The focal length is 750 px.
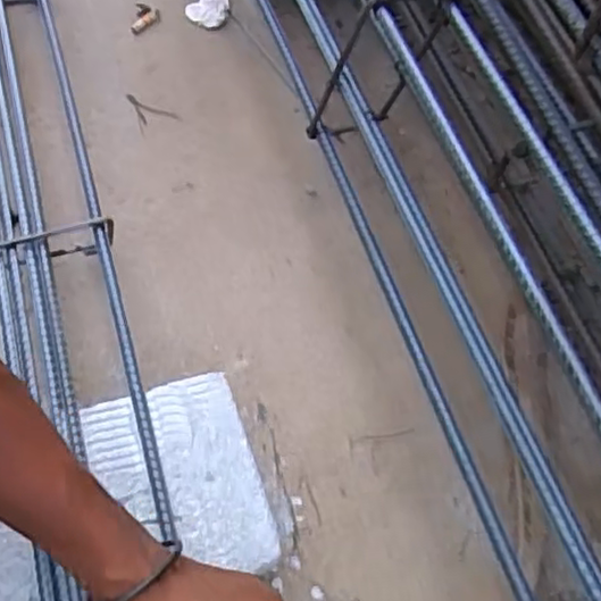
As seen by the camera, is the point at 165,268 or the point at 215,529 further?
the point at 165,268

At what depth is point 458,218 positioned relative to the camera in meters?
0.667

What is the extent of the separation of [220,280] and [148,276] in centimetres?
6.0

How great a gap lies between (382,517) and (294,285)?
0.185 metres

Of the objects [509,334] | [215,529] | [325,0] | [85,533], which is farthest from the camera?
[325,0]

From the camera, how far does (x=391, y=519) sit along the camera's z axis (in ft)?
1.882

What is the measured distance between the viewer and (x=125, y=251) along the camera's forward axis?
613 mm

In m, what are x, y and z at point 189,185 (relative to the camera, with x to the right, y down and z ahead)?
(-0.099, -0.103, 0.649)

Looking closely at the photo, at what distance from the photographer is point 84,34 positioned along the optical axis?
0.702m

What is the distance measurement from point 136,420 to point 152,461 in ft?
0.091

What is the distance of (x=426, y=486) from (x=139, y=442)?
0.225 meters

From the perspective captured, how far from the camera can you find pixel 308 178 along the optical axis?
66.0 cm

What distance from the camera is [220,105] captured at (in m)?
0.693

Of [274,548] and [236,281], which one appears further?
[236,281]

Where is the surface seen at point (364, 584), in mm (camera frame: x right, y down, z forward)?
(40, 189, 550)

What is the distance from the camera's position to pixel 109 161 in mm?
645

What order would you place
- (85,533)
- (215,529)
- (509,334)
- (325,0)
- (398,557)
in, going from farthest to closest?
(325,0)
(509,334)
(398,557)
(215,529)
(85,533)

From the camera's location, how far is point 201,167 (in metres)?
0.660

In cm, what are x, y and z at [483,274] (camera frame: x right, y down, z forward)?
(15.1, -2.5, 65.2)

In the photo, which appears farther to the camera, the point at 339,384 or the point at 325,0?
the point at 325,0

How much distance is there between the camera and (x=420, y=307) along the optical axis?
2.184 ft

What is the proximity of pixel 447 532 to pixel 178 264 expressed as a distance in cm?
28.2

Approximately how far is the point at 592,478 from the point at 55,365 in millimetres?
407
